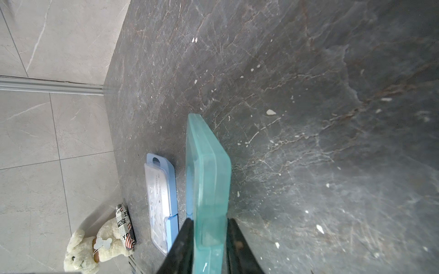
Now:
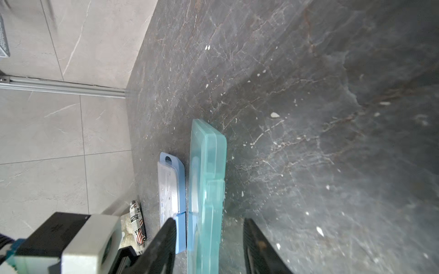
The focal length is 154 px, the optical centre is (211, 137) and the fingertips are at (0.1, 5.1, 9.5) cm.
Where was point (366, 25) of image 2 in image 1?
[367, 17]
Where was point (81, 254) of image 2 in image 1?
out of view
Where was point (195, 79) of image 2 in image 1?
[182, 75]
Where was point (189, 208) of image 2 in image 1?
[182, 210]
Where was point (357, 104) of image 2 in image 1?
[358, 100]
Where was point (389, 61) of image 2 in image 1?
[391, 56]
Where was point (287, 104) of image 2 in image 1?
[284, 101]
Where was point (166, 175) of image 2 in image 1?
[154, 177]
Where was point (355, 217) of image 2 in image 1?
[355, 214]
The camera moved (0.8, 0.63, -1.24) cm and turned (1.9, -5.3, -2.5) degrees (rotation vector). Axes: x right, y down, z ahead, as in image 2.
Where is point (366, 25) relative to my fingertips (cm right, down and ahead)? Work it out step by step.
In image 1: (367, 17)
Lens distortion: small
Without the rotation = (367, 17) rotated by (-1.9, 5.3, 2.5) degrees = (400, 20)
Disparity in x = 400 − 366 = 34 px
Pixels from centre = 400 − 211 = 189 px
Depth = (focal length × move right − pixels from centre × move ahead) / disparity = (154 × 0.8 − 189 × (-1.24)) / 34 = (123.2 − (-234.36)) / 34 = 357.56 / 34 = 10.5 cm
Right of the camera ≈ 10.6 cm
Down from the camera ≈ -7.1 cm
Offset = (right, down, depth) − fingertips = (10.6, -7.1, 10.5) − (0.1, 5.1, 9.5) = (10.5, -12.2, 1.0) cm
Is that point where the fingertips would close? no
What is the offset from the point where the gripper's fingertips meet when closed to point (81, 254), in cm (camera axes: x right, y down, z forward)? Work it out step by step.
In image 1: out of view, so can't triangulate
Depth by eye ≈ 9.0 cm
Right of the camera ≈ -7.6 cm
Down from the camera ≈ 6.4 cm
Offset = (right, down, depth) − fingertips = (-7.6, 6.4, 9.0) − (0.1, 5.1, 9.5) = (-7.7, 1.3, -0.5) cm
Is that point where the fingertips would close? no
